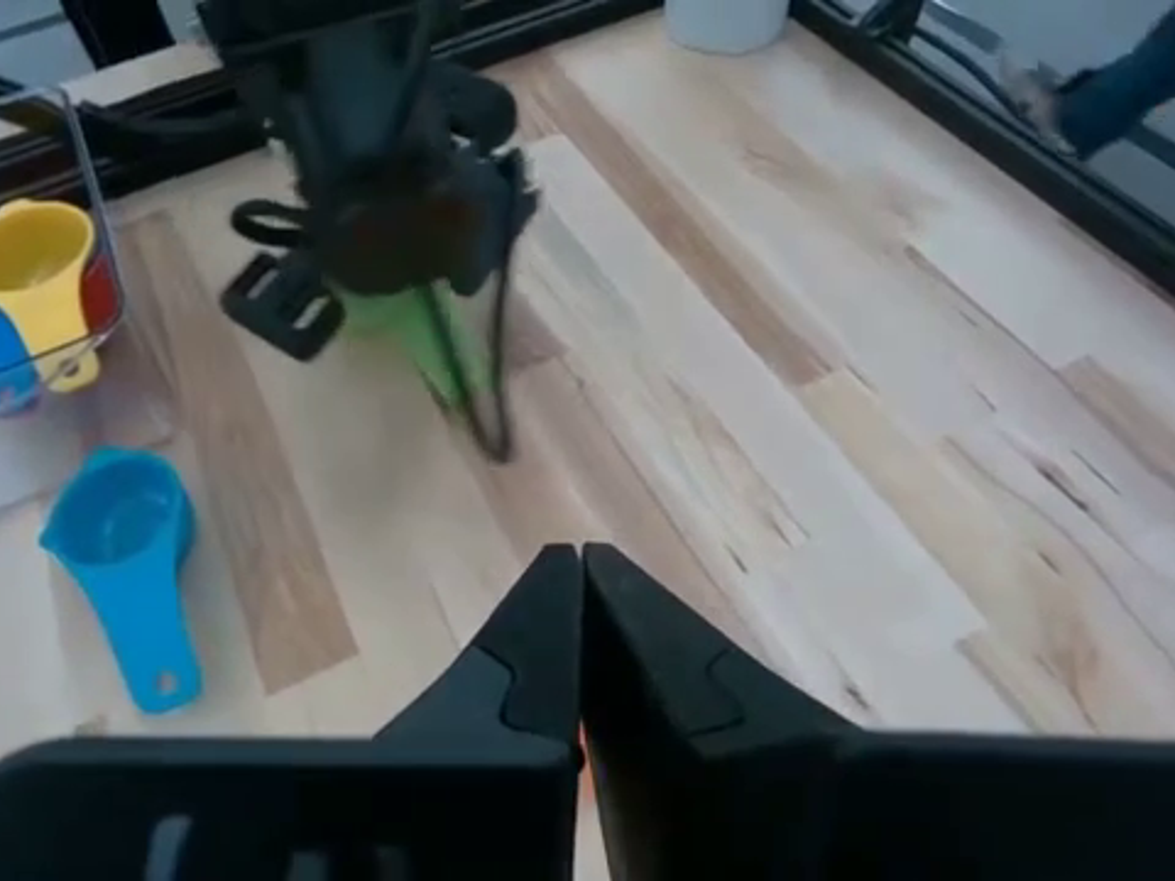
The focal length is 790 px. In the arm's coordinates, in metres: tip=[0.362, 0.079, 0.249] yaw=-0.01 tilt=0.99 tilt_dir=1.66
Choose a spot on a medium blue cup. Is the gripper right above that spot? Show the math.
Medium blue cup: pixel (116, 537)
Spot straight below the gripper: (621, 862)
Gap right in the picture: about -0.250 m
Gap up in the picture: about 0.152 m
Picture right, in the arm's axes = (cos(yaw), sin(yaw)) = (cos(-0.01), sin(-0.01)) = (1.000, -0.010)
Picture up, in the arm's axes = (-sin(yaw), cos(yaw)) = (0.010, 1.000)
Move = gap right * picture right + gap up * picture up = -0.250 * (1.000, -0.010) + 0.152 * (0.010, 1.000) = (-0.248, 0.154) m
New position = tip + move = (0.362, 0.079) + (-0.248, 0.154) = (0.114, 0.233) m
Distance to move = sqrt((-0.248)^2 + 0.154^2) = 0.292 m
Lined up (within 0.02 m)? 0.292 >= 0.02, so no
